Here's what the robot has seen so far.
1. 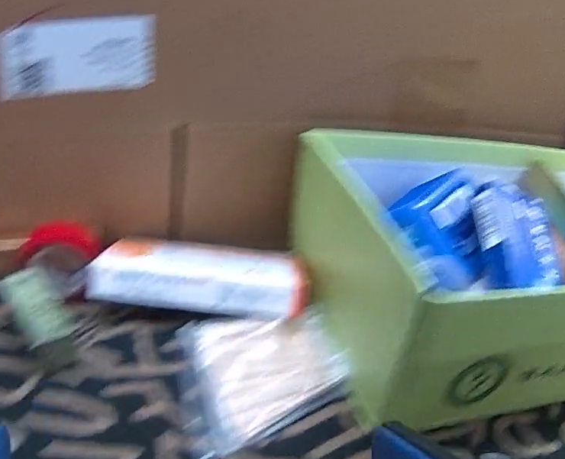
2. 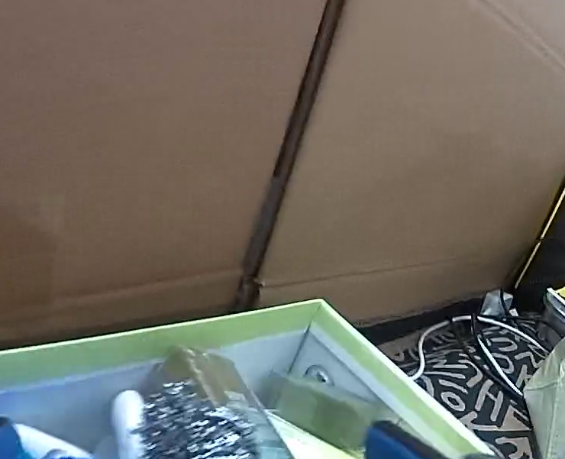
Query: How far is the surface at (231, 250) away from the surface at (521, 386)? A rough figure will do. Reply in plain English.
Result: roughly 37 cm
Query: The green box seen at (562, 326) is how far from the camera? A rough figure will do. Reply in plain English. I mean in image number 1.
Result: Roughly 25 cm.
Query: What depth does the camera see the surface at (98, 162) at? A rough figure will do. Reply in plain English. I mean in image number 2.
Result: About 23 cm.
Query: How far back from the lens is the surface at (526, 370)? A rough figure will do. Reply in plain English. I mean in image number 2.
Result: That's 56 cm.
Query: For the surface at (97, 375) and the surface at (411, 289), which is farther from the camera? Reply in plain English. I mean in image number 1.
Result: the surface at (97, 375)
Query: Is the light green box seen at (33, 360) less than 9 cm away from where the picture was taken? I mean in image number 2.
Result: no
